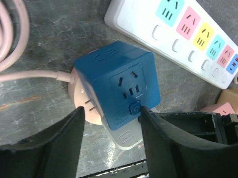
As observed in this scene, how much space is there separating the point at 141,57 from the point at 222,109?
28.7cm

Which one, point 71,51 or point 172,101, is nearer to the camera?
point 71,51

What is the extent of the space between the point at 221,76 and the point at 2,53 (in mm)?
346

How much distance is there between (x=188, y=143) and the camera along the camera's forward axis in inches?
2.67

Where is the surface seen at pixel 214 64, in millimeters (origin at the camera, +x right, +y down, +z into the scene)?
(166, -43, 283)

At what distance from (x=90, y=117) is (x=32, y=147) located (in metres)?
0.146

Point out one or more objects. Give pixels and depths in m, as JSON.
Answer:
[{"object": "blue cube", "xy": [121, 85], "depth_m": 0.134}, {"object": "white power strip", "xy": [184, 33], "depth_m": 0.220}]

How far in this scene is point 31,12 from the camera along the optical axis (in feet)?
0.506

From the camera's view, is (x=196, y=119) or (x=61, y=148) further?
(x=196, y=119)

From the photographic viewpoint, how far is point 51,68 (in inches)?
7.28

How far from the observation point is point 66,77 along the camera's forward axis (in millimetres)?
184

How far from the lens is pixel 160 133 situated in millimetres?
86

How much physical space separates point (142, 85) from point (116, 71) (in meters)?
0.031

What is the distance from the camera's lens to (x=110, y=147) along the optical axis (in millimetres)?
292

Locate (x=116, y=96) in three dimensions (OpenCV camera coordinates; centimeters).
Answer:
(-0.3, 0.7, 13.6)

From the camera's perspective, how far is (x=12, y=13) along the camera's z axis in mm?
147

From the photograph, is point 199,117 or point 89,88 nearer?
point 89,88

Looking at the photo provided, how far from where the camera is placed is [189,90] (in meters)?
0.334
